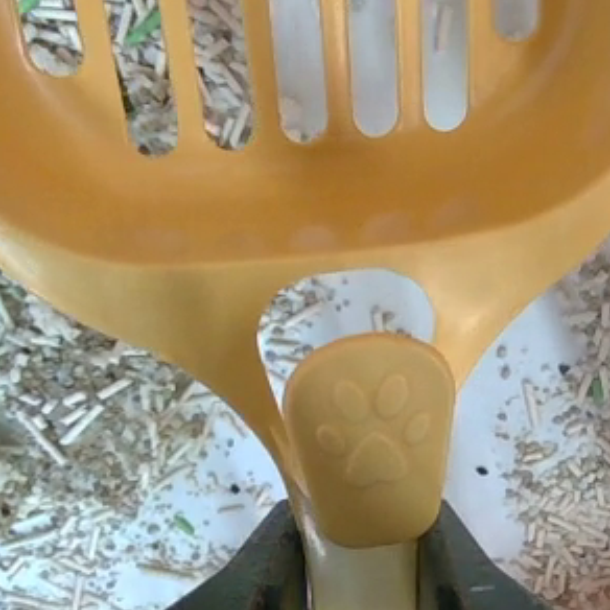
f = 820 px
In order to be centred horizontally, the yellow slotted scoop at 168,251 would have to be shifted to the right.
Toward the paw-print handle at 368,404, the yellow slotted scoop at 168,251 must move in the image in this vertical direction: down.
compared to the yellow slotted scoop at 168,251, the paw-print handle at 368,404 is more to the right in this shot.
